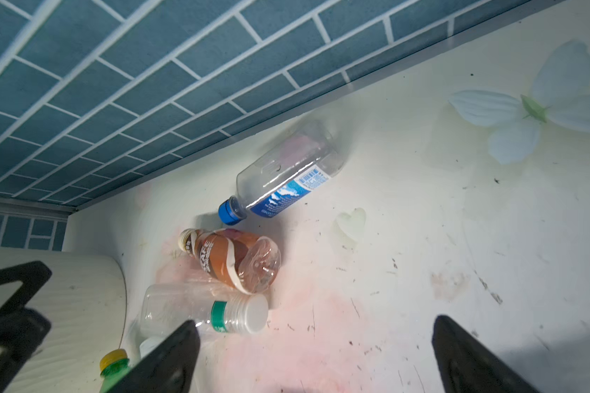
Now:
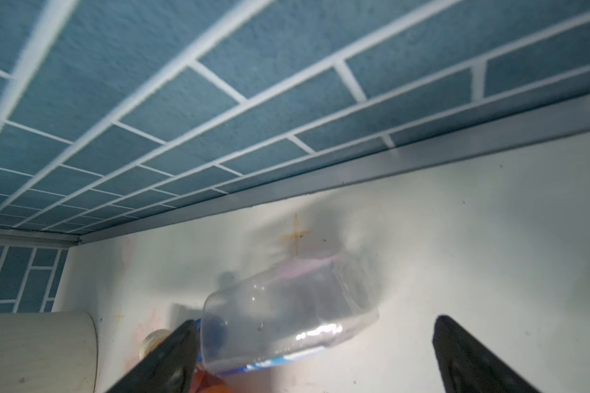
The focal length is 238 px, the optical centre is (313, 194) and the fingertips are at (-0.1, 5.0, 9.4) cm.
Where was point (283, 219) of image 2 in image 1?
[280, 135]
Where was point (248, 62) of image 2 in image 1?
[267, 14]
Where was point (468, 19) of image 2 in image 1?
out of view
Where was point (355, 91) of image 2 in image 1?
[324, 35]
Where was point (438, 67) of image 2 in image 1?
[366, 20]
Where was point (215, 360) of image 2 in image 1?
[251, 200]
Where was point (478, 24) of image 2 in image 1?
out of view
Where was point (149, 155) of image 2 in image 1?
[183, 91]
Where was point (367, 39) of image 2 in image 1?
[329, 1]
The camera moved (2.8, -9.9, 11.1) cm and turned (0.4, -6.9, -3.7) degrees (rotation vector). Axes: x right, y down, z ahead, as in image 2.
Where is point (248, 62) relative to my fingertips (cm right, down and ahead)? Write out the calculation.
In image 1: (267, 14)
Lens distortion: small
With the camera's turn undone = (267, 14) rotated by (-0.4, 6.9, 3.7) degrees = (308, 17)
Disparity in x = 308 − 248 = 60 px
Pixels from centre = 308 − 313 = -5 px
Depth = (focal length × move right − pixels from centre × move ahead) ÷ disparity = (238 × 2.8 − (-5) × 11.1) ÷ 60 = (666.4 − (-55.5)) ÷ 60 = 721.9 ÷ 60 = 12.0 cm
Right of the camera ≈ -3.3 cm
Down from the camera ≈ -6.2 cm
From the fingertips = (right, down, depth) − fingertips = (-3.3, -6.2, 12.0) − (-0.1, 5.0, 9.4) = (-3.2, -11.2, 2.6) cm
Would closing now pinch that exact spot? no
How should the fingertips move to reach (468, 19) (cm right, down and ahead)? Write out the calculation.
In image 1: out of view, so can't triangulate
Estimated depth ≈ 10.4 cm
Right of the camera ≈ 6.8 cm
Down from the camera ≈ -7.2 cm
From the fingertips = (right, down, depth) − fingertips = (6.8, -7.2, 10.4) − (-0.1, 5.0, 9.4) = (6.9, -12.2, 1.0) cm
Would closing now pinch that exact spot? no
